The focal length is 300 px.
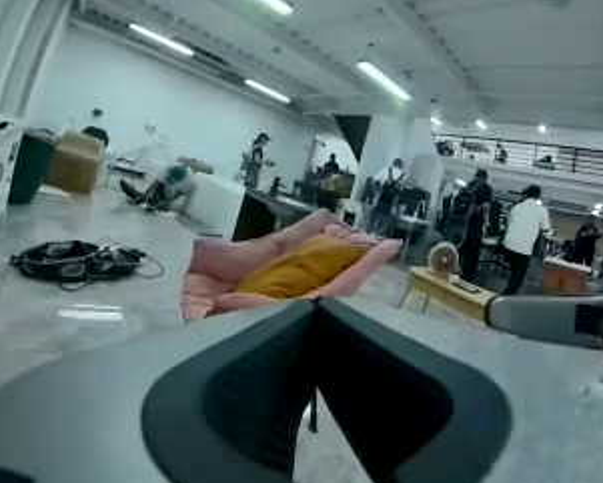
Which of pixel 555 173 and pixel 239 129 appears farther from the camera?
pixel 239 129

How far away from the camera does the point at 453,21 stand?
235.1 cm

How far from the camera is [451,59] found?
3.077m

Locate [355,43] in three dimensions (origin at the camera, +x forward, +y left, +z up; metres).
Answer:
(3.525, -0.750, 2.701)

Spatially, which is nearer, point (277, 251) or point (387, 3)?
point (277, 251)

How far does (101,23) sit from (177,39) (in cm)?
143.4

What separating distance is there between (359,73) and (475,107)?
2.047 metres

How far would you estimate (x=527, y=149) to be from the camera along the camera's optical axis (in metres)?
4.207

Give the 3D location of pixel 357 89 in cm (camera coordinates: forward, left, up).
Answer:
(473.3, -98.1, 260.6)

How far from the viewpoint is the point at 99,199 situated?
3.530m

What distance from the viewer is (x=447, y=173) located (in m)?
4.972

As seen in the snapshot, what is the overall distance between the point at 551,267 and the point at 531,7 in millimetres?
3166

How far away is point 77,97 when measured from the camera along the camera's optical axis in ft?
14.083

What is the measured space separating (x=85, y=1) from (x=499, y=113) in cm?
721.3

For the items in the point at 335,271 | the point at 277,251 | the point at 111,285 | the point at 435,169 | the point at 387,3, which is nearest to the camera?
the point at 335,271

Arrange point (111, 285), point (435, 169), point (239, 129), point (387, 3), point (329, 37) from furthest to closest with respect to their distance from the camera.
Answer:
point (239, 129) → point (435, 169) → point (329, 37) → point (387, 3) → point (111, 285)

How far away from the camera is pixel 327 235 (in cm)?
142.9

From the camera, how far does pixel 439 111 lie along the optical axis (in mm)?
4376

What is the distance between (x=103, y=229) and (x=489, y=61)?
4705mm

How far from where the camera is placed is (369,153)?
17.862ft

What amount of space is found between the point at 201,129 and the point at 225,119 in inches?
20.79

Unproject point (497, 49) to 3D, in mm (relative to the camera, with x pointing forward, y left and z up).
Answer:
(2557, -2264, 2044)

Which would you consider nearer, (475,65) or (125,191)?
(475,65)
